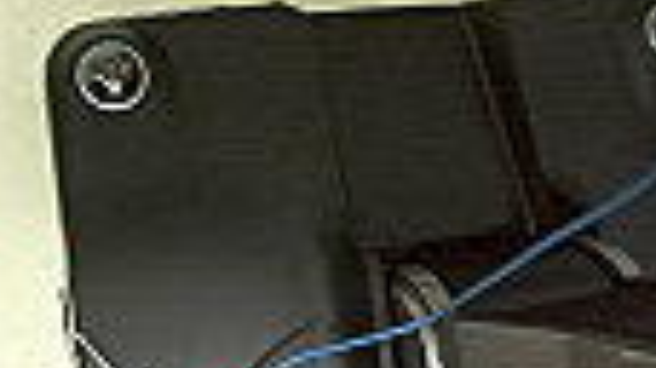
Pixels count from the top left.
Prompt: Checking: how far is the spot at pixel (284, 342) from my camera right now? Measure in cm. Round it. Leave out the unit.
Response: 39

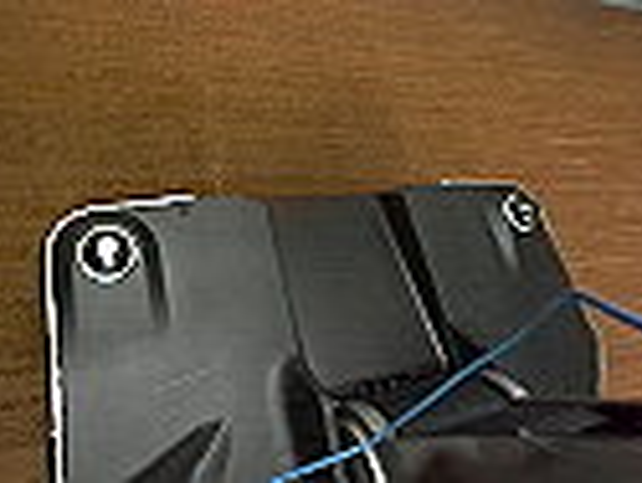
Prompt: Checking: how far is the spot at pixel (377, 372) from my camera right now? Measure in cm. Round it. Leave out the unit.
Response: 53

